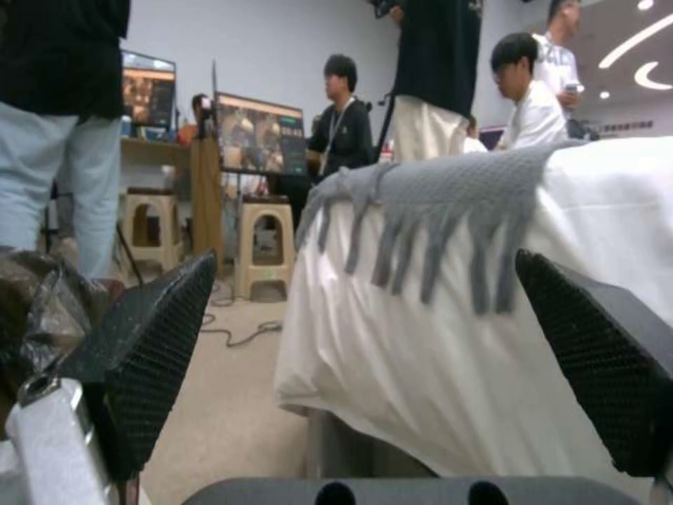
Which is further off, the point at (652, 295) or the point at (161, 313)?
the point at (652, 295)

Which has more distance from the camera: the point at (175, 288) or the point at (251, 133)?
the point at (251, 133)

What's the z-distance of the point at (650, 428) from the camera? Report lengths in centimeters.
~7.0 cm

